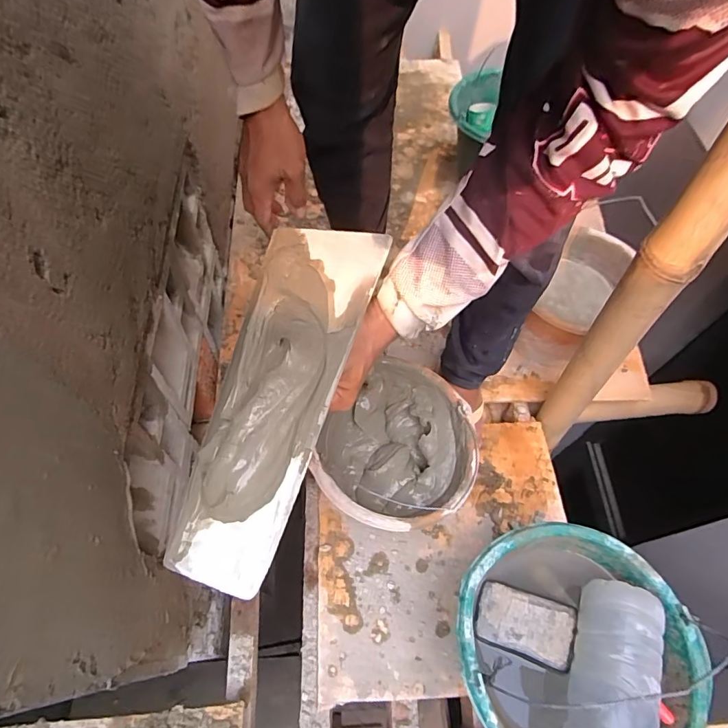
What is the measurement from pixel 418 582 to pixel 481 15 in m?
1.65

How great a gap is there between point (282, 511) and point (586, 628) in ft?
1.36

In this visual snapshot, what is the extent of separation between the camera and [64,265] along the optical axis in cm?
37.5

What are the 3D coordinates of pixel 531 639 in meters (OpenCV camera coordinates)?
(0.195, 0.324, 0.504)

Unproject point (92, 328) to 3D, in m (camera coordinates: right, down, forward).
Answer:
(-0.244, -0.030, 0.408)

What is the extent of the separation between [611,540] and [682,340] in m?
0.88

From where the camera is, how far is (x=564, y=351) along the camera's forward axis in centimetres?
84.1

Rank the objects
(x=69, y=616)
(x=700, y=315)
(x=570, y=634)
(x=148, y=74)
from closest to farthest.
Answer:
(x=69, y=616), (x=570, y=634), (x=148, y=74), (x=700, y=315)

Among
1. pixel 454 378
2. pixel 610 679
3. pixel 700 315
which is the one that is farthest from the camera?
pixel 700 315

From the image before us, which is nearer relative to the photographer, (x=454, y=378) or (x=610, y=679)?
(x=610, y=679)

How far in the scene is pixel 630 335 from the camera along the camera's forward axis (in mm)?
616

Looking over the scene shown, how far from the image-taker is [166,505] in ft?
1.93

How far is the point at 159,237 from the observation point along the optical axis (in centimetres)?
60.9

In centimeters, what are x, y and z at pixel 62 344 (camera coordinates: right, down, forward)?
(-23.8, -1.4, 35.7)

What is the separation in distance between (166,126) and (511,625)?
79.1cm

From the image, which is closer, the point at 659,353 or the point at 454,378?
the point at 454,378

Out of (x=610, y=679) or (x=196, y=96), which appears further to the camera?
(x=196, y=96)

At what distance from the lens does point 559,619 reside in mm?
517

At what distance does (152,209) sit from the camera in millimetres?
585

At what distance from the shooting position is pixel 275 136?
502 millimetres

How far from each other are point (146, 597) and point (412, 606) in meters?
0.38

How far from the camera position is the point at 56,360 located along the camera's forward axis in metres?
0.35

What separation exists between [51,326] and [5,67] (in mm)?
174
